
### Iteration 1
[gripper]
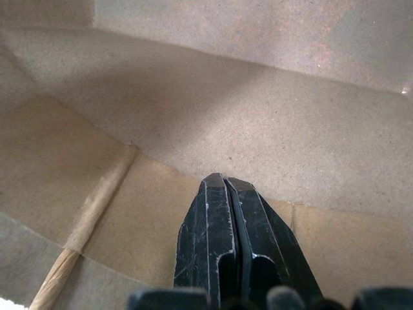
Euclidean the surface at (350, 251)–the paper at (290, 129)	6.8 centimetres
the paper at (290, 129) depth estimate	14.0 centimetres

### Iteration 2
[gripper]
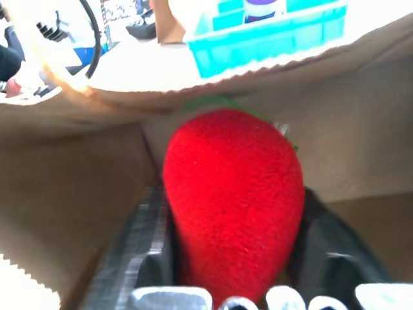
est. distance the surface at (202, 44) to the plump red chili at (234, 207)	32.6 centimetres
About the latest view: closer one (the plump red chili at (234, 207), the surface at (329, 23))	The plump red chili at (234, 207)
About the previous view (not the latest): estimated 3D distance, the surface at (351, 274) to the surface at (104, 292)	8.3 centimetres
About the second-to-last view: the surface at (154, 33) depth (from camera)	17.6 centimetres
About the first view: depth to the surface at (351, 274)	8.8 centimetres
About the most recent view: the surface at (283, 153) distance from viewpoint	6.3 centimetres
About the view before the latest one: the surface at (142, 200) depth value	10.3 centimetres
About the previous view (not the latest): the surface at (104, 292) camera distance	8.0 centimetres
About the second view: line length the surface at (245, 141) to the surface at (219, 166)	0.9 centimetres
